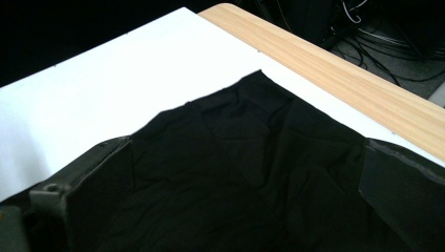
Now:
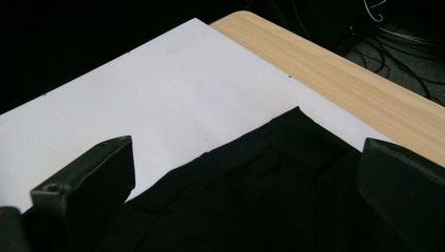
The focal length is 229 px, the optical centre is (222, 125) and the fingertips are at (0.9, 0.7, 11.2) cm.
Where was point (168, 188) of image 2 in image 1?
[158, 123]
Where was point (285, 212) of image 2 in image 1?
[246, 139]
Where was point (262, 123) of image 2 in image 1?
[233, 82]
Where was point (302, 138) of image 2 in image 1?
[262, 90]
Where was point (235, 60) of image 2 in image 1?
[216, 39]
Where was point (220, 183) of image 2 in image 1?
[198, 119]
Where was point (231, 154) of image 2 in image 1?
[207, 101]
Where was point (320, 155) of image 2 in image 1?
[274, 103]
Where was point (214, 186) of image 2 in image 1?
[193, 121]
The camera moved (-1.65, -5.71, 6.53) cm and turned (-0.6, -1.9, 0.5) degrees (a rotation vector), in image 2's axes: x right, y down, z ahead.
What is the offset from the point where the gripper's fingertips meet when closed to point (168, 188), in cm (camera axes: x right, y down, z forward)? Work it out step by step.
Same point in image 1: (158, 123)
Lens distortion: small
Without the rotation = (158, 123) rotated by (0.6, 1.9, -0.5) degrees = (166, 121)
Shift in y = 121 - 188 = -67 px
Pixels from centre = 121 - 125 = -4 px
Depth = (focal length * move down - pixels from centre * move ahead) / shift = (229 * (-5.71) - (-4) * 6.53) / (-67) = (-1307.59 - (-26.12)) / (-67) = -1281.47 / (-67) = 19.1 cm
Right of the camera = (x - centre x) * depth / focal length = (168 - 222) * 19.1 / 229 = -4.5 cm
Down from the camera = (y - centre y) * depth / focal length = (188 - 125) * 19.1 / 229 = 5.3 cm
From the fingertips = (right, down, depth) - fingertips = (-4.5, 5.3, 19.1) - (0.9, 0.7, 11.2) = (-5.4, 4.6, 7.9) cm
Between the fingers? no
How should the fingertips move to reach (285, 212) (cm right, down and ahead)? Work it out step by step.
Same point in image 1: (246, 139)
Lens distortion: small
Without the rotation = (246, 139) rotated by (0.6, 1.9, -0.5) degrees = (254, 136)
Shift in y = 136 - 212 = -76 px
Pixels from centre = 136 - 125 = 11 px
Depth = (focal length * move down - pixels from centre * move ahead) / shift = (229 * (-5.71) - 11 * 6.53) / (-76) = (-1307.59 - 71.83) / (-76) = -1379.42 / (-76) = 18.2 cm
Right of the camera = (x - centre x) * depth / focal length = (285 - 222) * 18.2 / 229 = 5.0 cm
Down from the camera = (y - centre y) * depth / focal length = (212 - 125) * 18.2 / 229 = 6.9 cm
From the fingertips = (right, down, depth) - fingertips = (5.0, 6.9, 18.2) - (0.9, 0.7, 11.2) = (4.1, 6.2, 7.0) cm
Between the fingers? no
